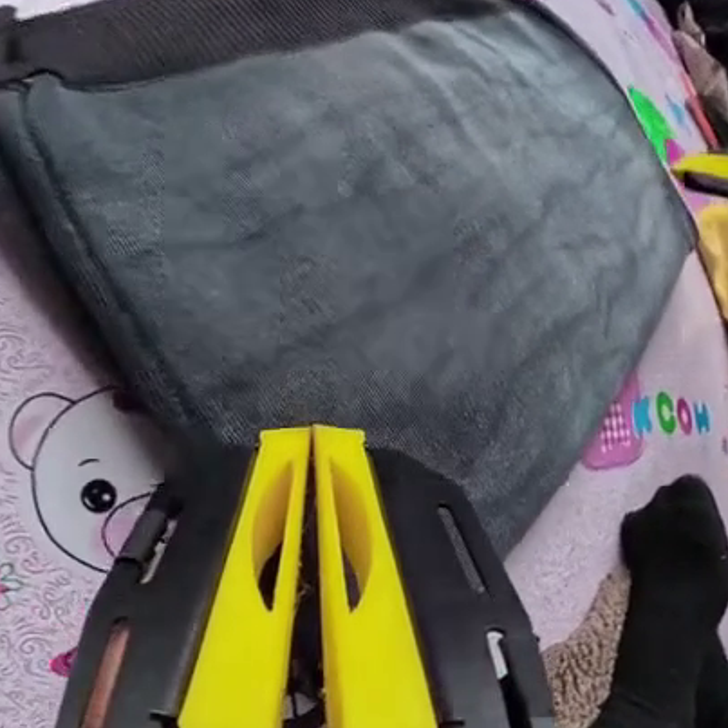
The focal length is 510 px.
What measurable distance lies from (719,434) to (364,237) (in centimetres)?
59.9

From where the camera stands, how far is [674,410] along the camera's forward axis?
20.07 inches

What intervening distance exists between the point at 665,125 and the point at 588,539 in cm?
77.9

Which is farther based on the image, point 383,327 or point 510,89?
point 510,89

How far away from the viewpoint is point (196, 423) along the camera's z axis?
0.188 metres

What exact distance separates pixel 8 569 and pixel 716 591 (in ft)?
1.450

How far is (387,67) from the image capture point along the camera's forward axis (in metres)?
0.309

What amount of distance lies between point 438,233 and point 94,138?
7.33 inches

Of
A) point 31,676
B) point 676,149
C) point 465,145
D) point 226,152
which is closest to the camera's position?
point 31,676

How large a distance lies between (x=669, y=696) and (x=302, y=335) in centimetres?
34.7

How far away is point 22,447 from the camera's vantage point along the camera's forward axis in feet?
0.588

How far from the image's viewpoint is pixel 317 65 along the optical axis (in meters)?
0.281

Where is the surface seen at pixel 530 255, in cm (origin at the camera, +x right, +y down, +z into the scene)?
(11.2, -7.4, 33.5)

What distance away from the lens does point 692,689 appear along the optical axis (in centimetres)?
28.4

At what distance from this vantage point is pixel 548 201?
14.40 inches

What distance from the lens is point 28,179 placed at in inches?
6.85

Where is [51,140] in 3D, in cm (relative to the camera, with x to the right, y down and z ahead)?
(-12.8, -10.1, 18.0)

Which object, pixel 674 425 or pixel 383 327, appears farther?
pixel 674 425

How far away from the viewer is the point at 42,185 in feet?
0.574

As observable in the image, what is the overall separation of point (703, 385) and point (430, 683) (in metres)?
0.671

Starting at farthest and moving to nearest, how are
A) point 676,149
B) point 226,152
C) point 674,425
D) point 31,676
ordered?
point 676,149, point 674,425, point 226,152, point 31,676

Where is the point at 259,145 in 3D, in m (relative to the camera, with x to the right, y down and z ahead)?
(-0.049, -0.111, 0.240)

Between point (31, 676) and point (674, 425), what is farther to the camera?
point (674, 425)
